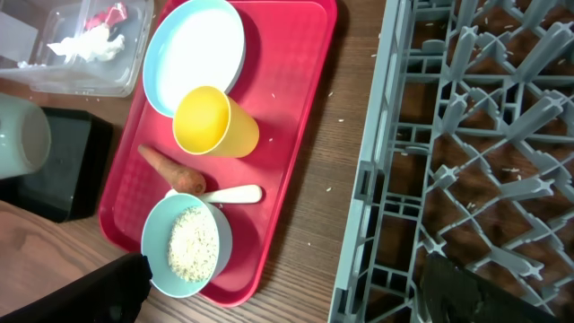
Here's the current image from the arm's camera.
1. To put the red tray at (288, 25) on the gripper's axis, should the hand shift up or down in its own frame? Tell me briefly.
Go up.
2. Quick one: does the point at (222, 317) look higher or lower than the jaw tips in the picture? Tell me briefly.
The point at (222, 317) is lower in the picture.
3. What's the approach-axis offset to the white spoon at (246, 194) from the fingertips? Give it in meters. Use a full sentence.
The axial distance from the jaws to the white spoon at (246, 194) is 0.23 meters.
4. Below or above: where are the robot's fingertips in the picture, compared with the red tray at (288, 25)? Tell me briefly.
In the picture, the robot's fingertips are below the red tray at (288, 25).
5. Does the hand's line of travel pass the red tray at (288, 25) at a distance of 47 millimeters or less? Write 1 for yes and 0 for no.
0
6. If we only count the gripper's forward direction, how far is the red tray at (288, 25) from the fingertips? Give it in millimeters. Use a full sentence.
Ignoring sideways offset, the red tray at (288, 25) is ahead of the fingertips along the gripper's pointing direction by 347 millimeters.
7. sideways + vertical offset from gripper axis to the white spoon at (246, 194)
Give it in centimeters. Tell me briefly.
Move the gripper 5 centimeters left and 11 centimeters down.
